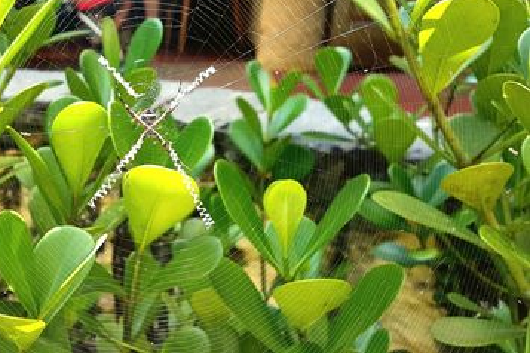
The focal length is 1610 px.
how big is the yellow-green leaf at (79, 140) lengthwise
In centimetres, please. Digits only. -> 6.0
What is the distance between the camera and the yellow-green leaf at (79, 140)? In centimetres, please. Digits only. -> 107.2
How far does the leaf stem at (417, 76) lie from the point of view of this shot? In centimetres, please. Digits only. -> 113.6
